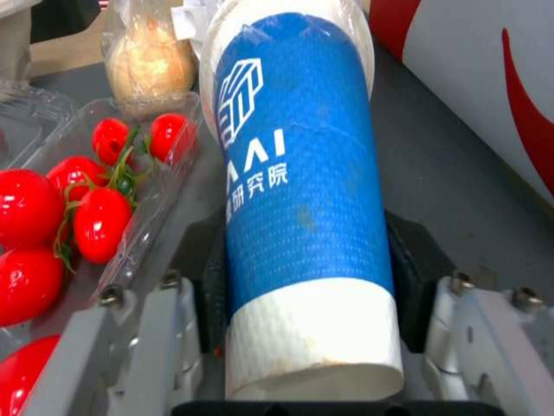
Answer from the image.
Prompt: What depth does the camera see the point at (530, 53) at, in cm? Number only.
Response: 14.2

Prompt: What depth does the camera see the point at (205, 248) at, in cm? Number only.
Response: 9.4

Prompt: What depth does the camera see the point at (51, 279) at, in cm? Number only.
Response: 14.6

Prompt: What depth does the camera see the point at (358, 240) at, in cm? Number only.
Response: 8.5

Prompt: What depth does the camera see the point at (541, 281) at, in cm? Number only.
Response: 12.7

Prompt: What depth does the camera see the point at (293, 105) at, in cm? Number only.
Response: 9.5

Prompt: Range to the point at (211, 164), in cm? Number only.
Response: 20.8

